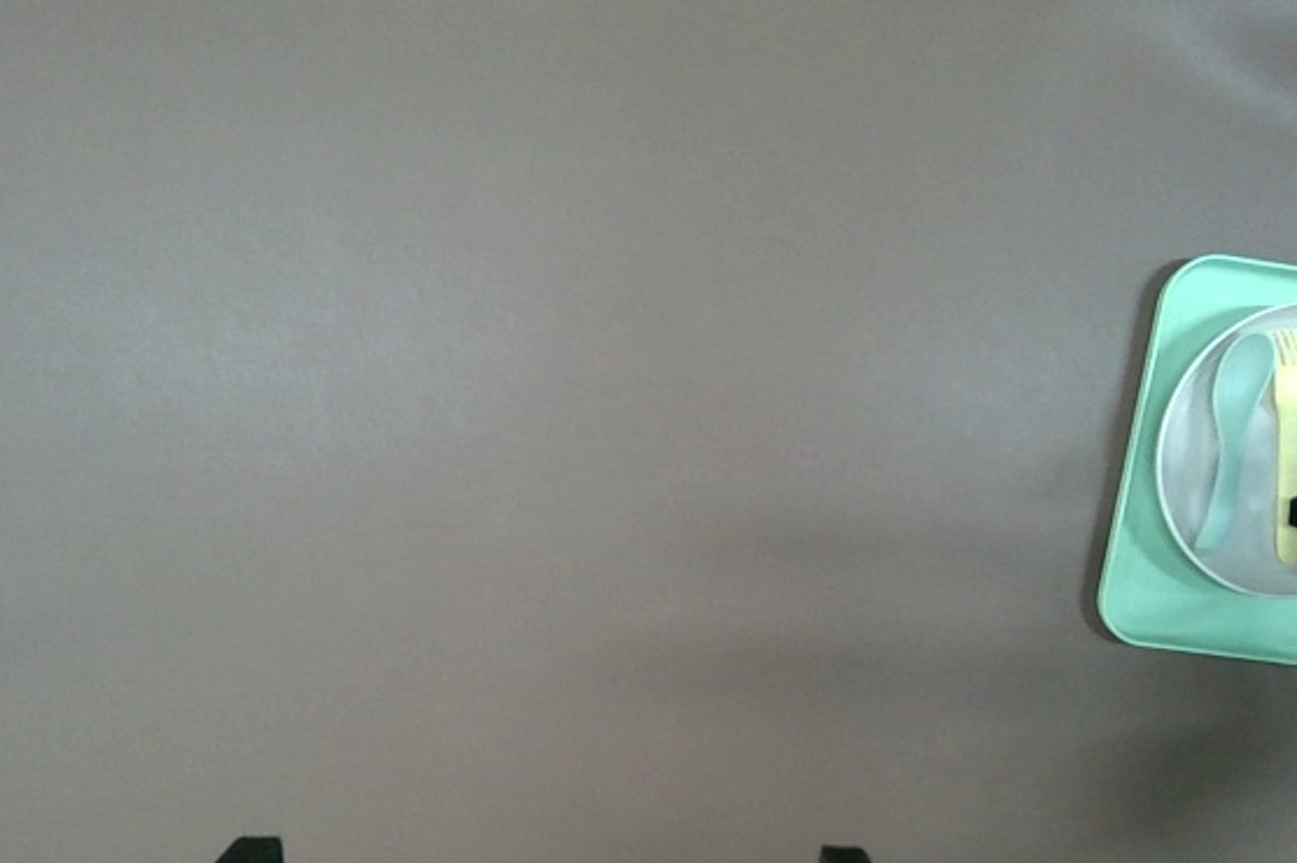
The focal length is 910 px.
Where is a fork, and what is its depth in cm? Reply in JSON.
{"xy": [1293, 365], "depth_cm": 60.8}
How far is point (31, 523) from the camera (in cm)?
58.9
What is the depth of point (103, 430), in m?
0.585
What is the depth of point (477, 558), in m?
0.606
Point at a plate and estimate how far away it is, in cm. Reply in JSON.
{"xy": [1246, 567], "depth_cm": 62.7}
